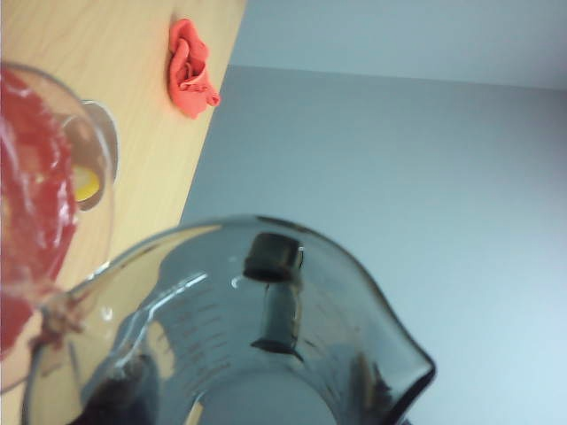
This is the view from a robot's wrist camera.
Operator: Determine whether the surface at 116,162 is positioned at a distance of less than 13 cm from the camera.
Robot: no
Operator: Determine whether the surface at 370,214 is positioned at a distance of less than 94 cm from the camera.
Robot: no
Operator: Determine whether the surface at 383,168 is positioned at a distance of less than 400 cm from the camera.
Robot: yes
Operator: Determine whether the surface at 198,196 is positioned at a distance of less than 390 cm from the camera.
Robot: yes
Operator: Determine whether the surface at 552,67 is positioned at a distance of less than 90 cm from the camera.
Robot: no
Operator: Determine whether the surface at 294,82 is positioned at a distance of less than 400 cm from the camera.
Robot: yes
